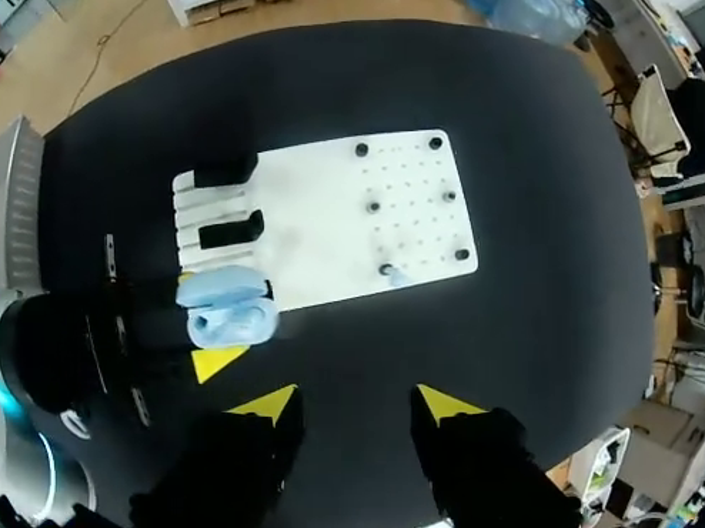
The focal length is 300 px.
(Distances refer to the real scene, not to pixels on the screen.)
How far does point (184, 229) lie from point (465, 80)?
0.366m

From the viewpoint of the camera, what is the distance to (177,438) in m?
0.259

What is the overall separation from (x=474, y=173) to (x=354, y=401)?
10.80 inches

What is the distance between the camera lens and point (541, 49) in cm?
33.3

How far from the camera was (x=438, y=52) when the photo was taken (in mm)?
310

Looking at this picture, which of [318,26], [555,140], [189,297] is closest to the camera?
[189,297]

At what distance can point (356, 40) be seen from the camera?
0.301 metres

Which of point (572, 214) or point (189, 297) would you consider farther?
point (572, 214)

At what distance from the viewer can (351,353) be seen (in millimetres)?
284

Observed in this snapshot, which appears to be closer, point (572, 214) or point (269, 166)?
point (269, 166)

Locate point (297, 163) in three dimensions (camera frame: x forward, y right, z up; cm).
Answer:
(28.1, -5.4, 9.9)

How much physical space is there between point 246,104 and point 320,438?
367mm

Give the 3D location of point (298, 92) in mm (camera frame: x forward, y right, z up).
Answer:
(291, -61, 190)

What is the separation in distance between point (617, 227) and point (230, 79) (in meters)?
0.567

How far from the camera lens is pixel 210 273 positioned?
140mm

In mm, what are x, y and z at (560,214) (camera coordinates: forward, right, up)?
(313, 260, 67)

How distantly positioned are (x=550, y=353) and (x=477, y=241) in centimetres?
17.3

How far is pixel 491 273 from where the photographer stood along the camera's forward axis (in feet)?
0.983

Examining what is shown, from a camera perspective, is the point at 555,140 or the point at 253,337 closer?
the point at 253,337

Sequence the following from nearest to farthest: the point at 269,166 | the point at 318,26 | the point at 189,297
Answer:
the point at 189,297 → the point at 269,166 → the point at 318,26

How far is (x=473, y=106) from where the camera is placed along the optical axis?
0.309 meters

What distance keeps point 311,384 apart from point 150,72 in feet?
1.467

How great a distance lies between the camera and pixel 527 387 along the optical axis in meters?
0.298
